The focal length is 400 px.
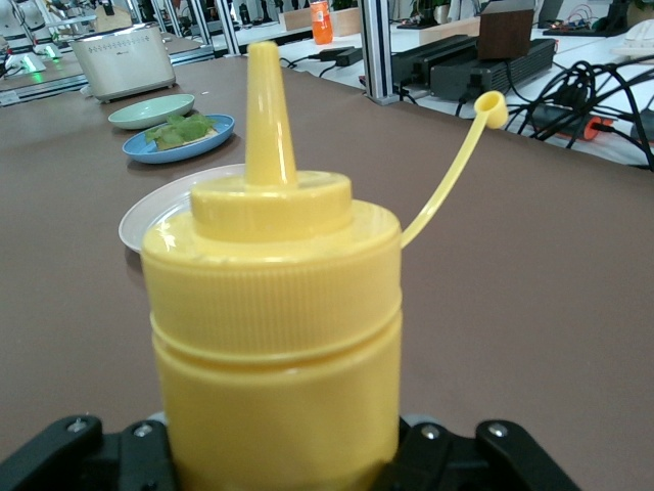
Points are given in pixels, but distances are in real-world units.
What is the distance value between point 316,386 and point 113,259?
0.42 meters

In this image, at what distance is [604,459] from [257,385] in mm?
205

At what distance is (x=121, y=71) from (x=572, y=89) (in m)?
1.24

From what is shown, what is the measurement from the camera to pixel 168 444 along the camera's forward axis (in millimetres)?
98

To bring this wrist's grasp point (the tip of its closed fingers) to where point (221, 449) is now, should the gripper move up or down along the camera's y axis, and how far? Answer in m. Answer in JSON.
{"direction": "up", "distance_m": 0.019}

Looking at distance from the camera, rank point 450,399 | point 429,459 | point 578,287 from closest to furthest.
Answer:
1. point 429,459
2. point 450,399
3. point 578,287

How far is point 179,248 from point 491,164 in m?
0.47

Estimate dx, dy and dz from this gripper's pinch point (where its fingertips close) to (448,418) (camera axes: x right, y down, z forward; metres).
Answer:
(0.077, 0.036, 0.056)

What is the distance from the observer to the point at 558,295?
0.28m

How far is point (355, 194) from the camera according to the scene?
45.9 centimetres

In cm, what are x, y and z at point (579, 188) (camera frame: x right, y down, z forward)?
(25.4, -5.9, 39.7)

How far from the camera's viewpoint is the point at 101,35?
1.17 metres

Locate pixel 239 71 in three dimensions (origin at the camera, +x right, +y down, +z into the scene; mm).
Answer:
(-308, -602, 1346)

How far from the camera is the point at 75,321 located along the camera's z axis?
34.3 cm

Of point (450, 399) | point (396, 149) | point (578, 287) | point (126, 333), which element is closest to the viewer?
point (450, 399)

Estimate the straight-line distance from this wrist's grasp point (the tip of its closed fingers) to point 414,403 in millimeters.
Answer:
96

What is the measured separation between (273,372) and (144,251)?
3.2 cm

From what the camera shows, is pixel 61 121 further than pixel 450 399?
Yes

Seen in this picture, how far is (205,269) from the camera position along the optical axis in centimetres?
6.6

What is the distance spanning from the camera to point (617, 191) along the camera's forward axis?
38.4 cm

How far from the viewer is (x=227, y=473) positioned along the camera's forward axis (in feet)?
0.27

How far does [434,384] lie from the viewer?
24.0 centimetres

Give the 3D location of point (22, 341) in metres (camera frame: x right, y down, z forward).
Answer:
(-0.261, 0.080, 0.333)

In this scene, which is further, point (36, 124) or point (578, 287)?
point (36, 124)

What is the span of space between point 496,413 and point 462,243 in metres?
0.17

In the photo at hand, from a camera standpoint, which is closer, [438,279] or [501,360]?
[501,360]

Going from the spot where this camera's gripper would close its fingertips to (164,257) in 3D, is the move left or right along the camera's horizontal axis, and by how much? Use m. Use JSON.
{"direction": "left", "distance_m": 0.018}
